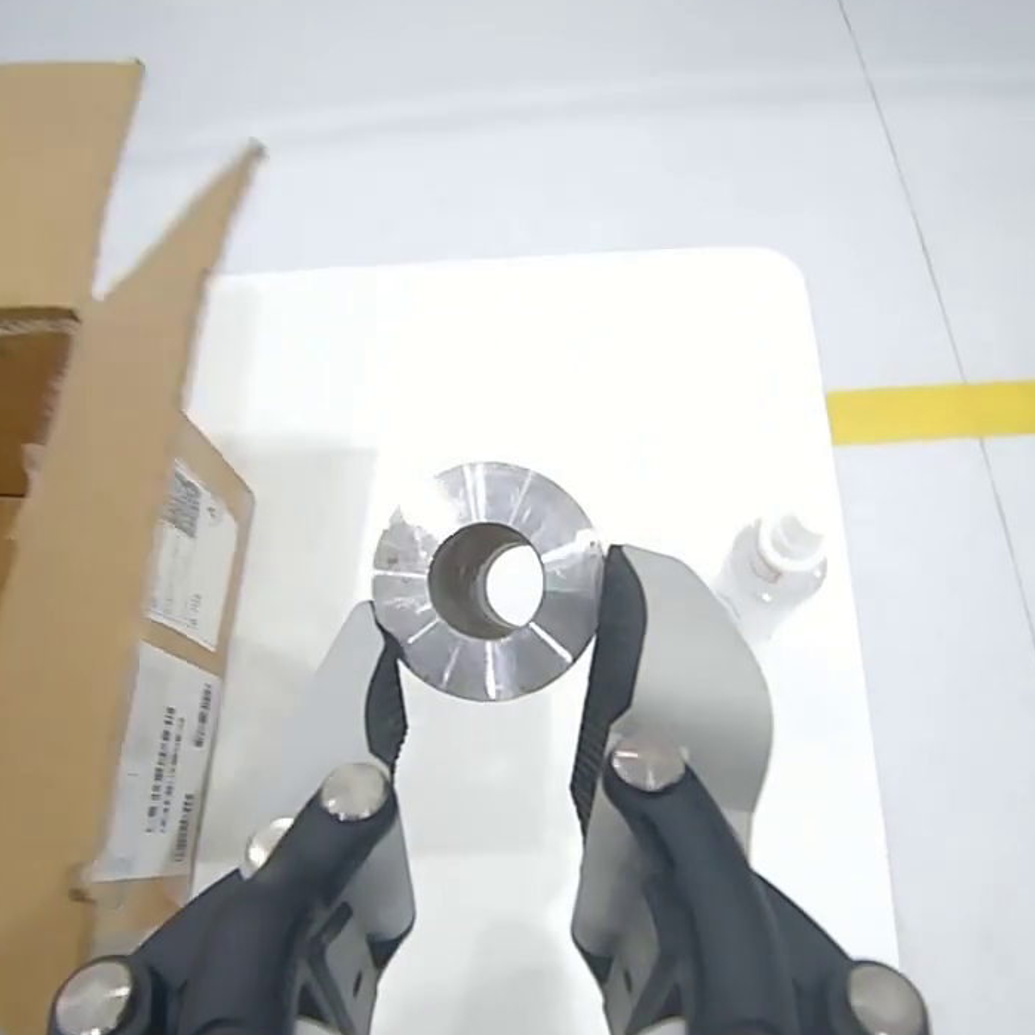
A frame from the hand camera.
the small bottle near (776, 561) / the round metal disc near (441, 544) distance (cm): 18.9
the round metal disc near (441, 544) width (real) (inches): 1.4
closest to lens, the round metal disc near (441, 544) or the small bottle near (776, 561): round metal disc
